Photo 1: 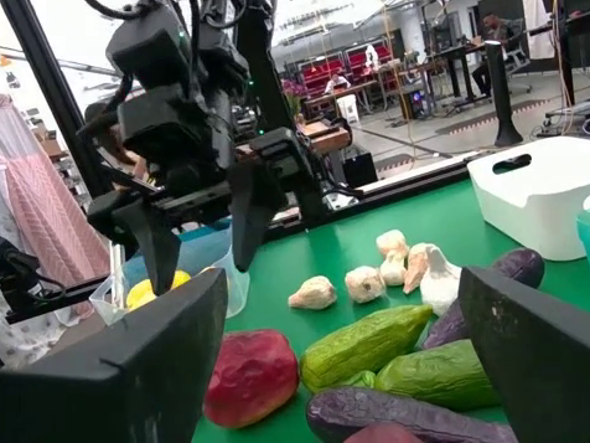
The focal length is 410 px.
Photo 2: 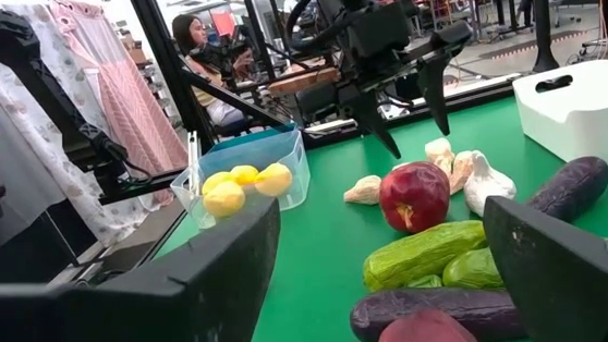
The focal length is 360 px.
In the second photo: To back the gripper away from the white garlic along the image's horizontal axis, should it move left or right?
left
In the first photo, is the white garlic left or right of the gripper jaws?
right
